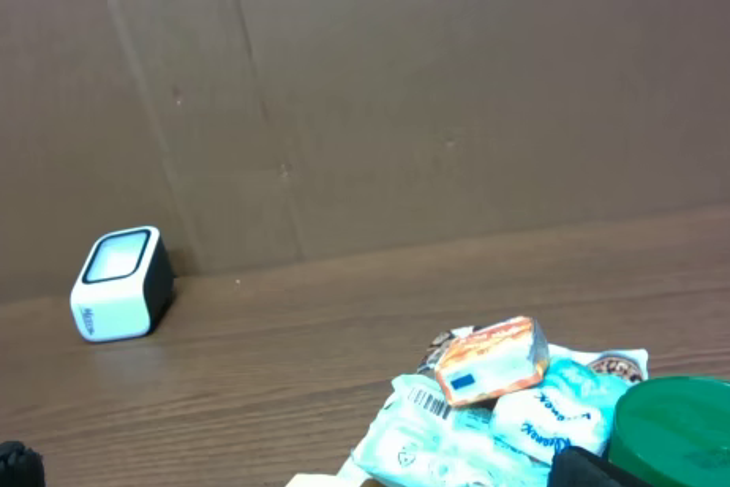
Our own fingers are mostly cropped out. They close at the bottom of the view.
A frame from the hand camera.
Does the green-lidded jar at (711,440) sit on the left-hand side of the gripper in this picture? No.
Estimate how much forward motion is left before the fingertips draw level with the green-lidded jar at (711,440). 8.0 centimeters.
